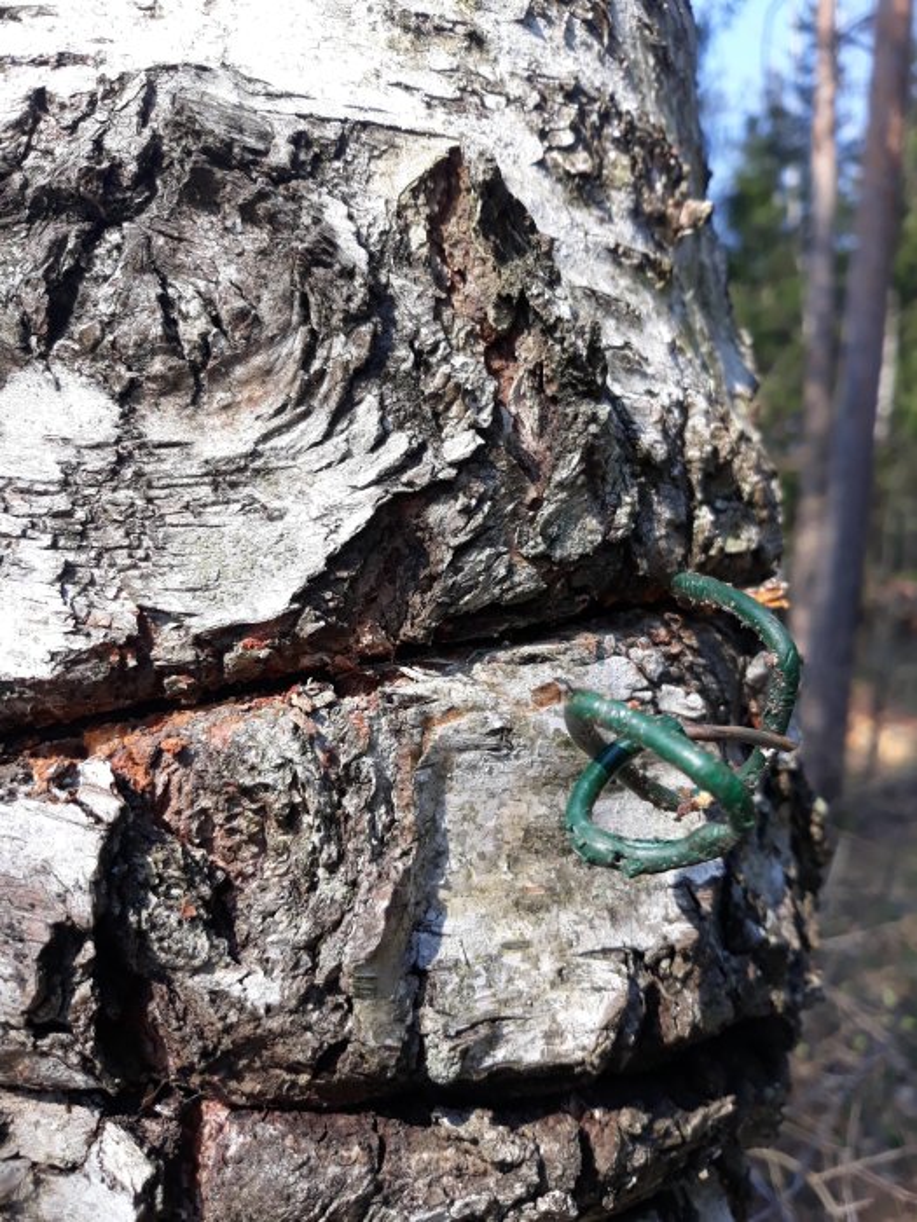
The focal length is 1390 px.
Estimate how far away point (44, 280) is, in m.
0.38
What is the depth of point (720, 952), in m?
0.39
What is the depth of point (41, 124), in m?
0.38
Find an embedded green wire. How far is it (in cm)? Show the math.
Position in the image: (676, 751)
Edges: (603, 863), (767, 611)
Apparent size = √((767 - 603)² + (863 - 611)²) = 301 px
True size ≈ 8.0 cm
Distance = focal length × true size / apparent size = 1390 × 8.0 / 301 = 36.9 cm
